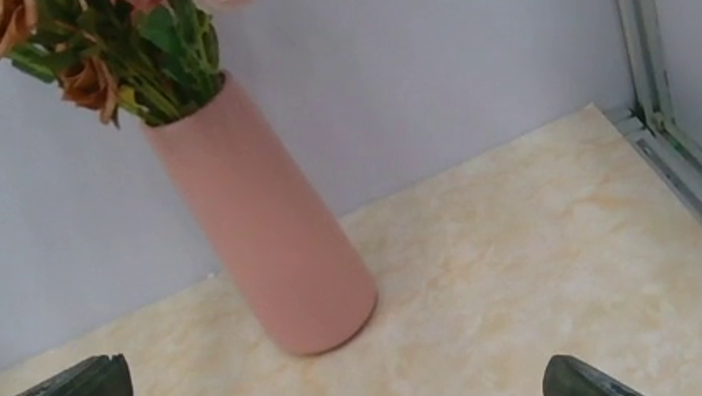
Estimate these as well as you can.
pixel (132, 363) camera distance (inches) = 32
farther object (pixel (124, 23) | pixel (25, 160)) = pixel (25, 160)
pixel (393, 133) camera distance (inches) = 32
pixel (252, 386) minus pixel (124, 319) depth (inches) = -8
